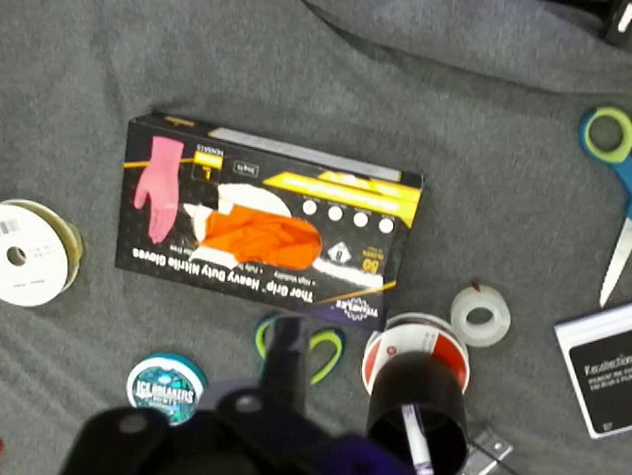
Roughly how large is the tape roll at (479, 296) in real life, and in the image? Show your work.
Real size ≈ 5.8 cm
Edge pixels: (464, 290), (496, 342)
Size in pixels = √((496 - 464)² + (342 - 290)²) = 61 px
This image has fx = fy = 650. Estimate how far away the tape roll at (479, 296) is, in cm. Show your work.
Depth = focal length × real size / size in pixels = 650 × 5.8 / 61 = 61.8 cm
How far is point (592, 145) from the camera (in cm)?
55.1
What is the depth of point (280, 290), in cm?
56.0
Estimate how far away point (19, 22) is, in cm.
56.8
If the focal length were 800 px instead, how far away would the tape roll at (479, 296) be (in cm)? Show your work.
Depth = focal length × real size / size in pixels = 800 × 5.8 / 61 = 76.1 cm
